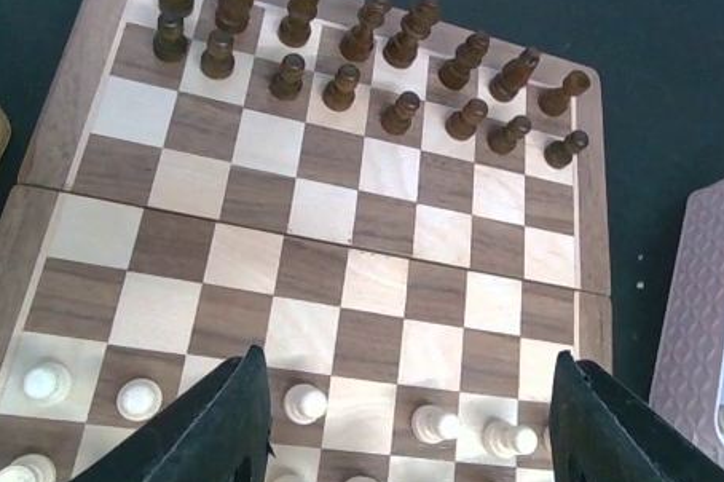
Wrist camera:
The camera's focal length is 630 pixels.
- gripper tip distance to the board near (x=232, y=219): 201 mm
- fingers-to-pale beige pawn near (x=26, y=481) vertical offset, gripper frame: 104 mm down
- the pale beige pawn near (x=26, y=481) along-axis offset from fingertips: 64 mm
- L/R of the pale beige pawn near (x=26, y=481) w.r.t. gripper: Left
